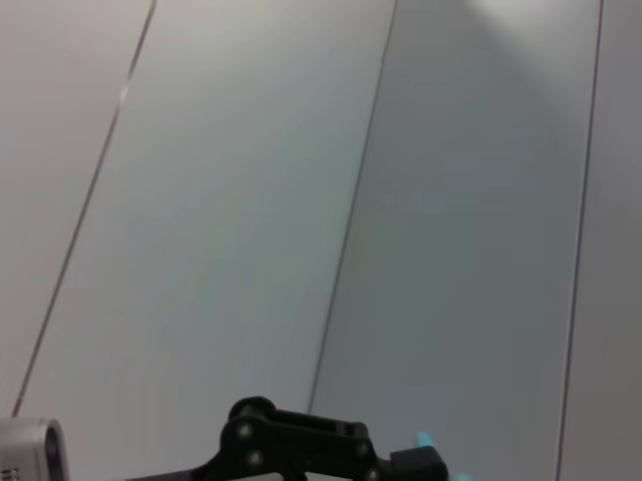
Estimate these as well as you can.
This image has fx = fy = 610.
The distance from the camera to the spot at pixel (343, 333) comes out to 83.9 cm.
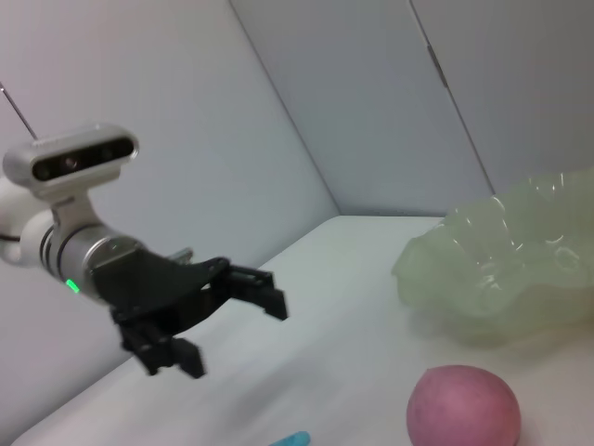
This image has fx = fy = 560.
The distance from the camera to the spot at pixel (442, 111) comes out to 62.6 cm.
